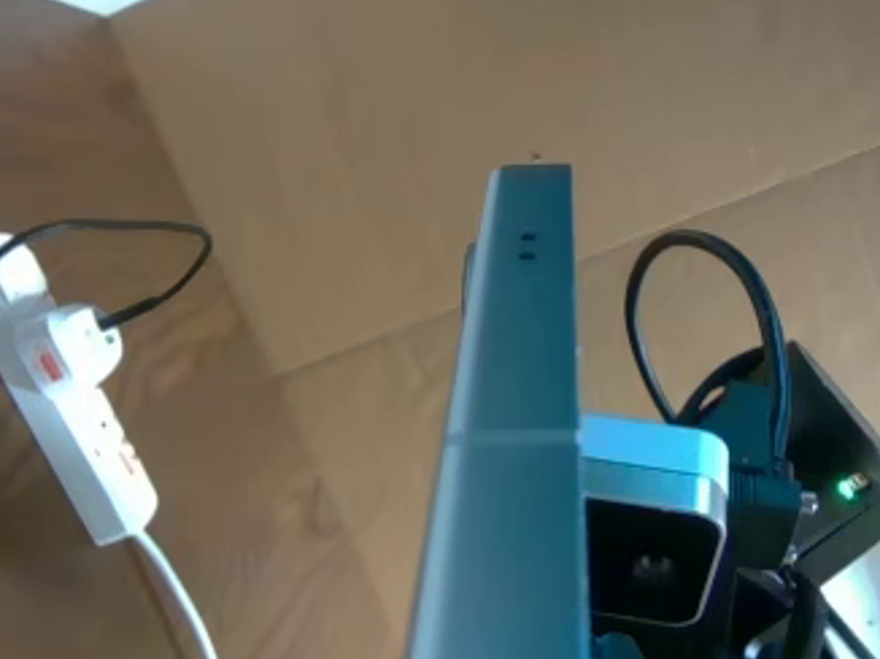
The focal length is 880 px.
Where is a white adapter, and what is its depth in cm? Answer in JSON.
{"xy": [49, 347], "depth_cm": 51.3}
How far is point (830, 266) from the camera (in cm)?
93.5
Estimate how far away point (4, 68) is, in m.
0.670
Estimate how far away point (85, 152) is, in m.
0.746
